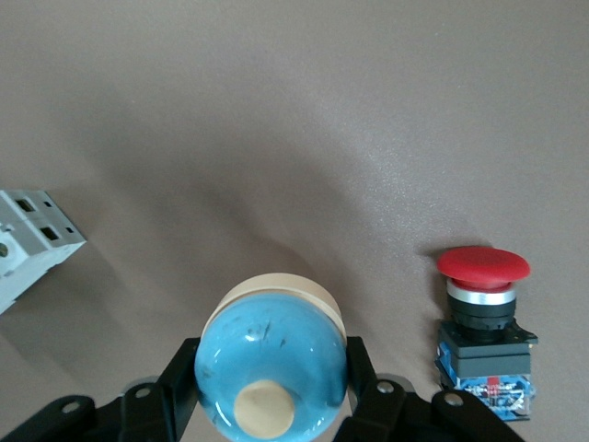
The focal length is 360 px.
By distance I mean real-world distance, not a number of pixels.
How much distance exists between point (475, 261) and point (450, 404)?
7.5cm

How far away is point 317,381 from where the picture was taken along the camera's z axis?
0.120 m

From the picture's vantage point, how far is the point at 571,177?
0.566ft

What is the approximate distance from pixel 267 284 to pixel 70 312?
129 mm

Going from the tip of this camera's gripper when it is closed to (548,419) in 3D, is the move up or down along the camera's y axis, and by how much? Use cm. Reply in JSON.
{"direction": "down", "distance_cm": 4.6}

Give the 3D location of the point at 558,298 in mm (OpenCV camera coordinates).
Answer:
(134, 39, 181)

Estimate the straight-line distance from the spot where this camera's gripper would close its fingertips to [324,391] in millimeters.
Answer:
47

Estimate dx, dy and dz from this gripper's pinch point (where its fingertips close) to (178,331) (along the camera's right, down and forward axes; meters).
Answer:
(-0.054, 0.000, 0.031)

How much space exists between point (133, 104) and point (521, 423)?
265mm

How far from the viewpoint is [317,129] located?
17.6 centimetres

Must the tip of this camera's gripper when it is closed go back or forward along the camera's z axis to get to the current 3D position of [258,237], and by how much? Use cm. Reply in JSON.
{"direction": "forward", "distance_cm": 2.2}

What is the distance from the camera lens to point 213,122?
17.9cm

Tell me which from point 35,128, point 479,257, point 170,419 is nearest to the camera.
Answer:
point 170,419

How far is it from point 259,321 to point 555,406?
0.176 metres

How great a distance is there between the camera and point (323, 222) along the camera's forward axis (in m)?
0.182

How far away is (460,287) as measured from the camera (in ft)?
0.521

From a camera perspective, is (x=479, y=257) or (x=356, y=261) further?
(x=356, y=261)

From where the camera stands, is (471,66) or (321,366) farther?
(471,66)

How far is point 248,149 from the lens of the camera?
18.0cm

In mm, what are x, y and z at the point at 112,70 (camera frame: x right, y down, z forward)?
(-93, -77, 178)

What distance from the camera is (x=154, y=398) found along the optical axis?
4.28 inches

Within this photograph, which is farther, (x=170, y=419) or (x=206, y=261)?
(x=206, y=261)

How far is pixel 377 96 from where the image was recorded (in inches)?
6.80

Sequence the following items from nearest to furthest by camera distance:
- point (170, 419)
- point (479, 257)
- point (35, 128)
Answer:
point (170, 419)
point (479, 257)
point (35, 128)

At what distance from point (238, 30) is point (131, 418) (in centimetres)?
16.6

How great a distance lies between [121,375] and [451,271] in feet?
0.611

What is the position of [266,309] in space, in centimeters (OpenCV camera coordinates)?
(-1.1, 3.1, 12.8)
